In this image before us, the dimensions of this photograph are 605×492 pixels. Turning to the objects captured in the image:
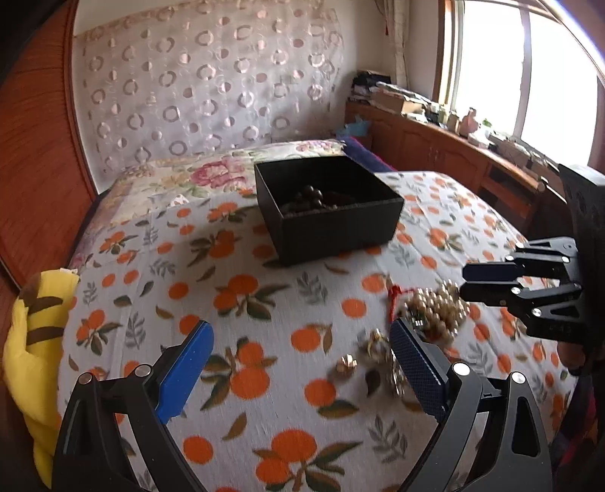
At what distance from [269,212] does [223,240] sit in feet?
0.21

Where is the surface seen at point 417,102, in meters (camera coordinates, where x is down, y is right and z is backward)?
(-1.198, 0.891, -1.340)

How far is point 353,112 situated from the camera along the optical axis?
1.87 metres

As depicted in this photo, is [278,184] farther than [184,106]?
No

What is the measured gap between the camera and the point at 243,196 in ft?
1.04

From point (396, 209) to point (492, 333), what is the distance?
0.533 feet

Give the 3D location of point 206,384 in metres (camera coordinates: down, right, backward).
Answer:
(0.089, -0.068, -0.136)

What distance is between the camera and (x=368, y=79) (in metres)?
1.59

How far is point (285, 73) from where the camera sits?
153.6 centimetres

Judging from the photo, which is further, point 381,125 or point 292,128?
point 292,128

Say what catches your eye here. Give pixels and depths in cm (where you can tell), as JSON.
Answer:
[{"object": "floral bedspread", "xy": [211, 174], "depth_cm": 99.4}, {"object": "yellow striped plush", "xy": [30, 341]}, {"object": "black open box", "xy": [329, 223], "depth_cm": 19.9}, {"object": "brown bead bracelet", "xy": [311, 196]}]

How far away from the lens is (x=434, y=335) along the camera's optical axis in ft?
0.53

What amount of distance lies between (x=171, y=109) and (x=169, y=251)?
6.257 feet

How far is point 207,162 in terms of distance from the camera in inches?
43.79

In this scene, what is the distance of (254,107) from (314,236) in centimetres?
199.8

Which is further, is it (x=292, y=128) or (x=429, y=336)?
(x=292, y=128)

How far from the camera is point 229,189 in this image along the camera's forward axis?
35.27 inches

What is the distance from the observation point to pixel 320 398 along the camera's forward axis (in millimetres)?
135
